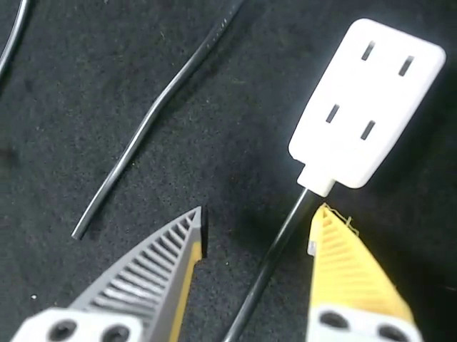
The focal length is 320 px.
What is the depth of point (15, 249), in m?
0.173
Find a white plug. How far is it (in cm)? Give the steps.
Location: (381, 71)
Opposite edges: (315, 192), (403, 33)
Apparent span = √((403 - 315)² + (192 - 33)²) = 182 px
Physical span ≈ 5.8 cm
Depth = focal length · physical span / apparent span = 320 · 5.8 / 182 = 10.2 cm
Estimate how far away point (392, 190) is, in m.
0.117
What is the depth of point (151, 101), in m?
0.148
